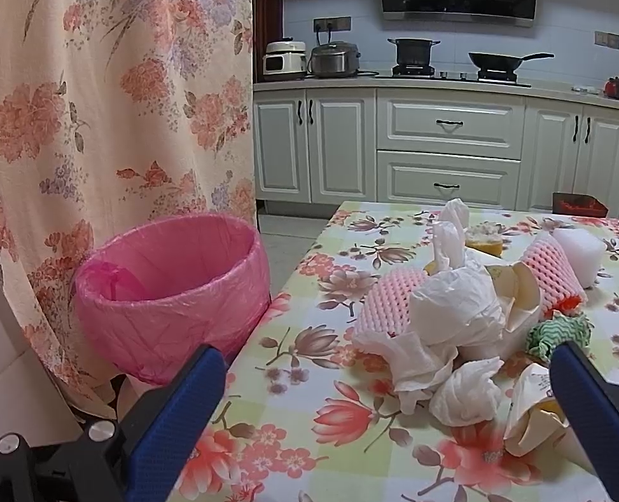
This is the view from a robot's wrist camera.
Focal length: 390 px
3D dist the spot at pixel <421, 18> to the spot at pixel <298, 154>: 3.7 feet
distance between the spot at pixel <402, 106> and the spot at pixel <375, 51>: 2.2 feet
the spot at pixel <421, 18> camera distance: 6.5 feet
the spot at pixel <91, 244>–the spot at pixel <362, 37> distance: 7.3 feet
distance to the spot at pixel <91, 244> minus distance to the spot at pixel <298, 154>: -5.3 feet
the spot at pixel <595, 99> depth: 4.5 feet
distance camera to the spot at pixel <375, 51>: 7.2 feet
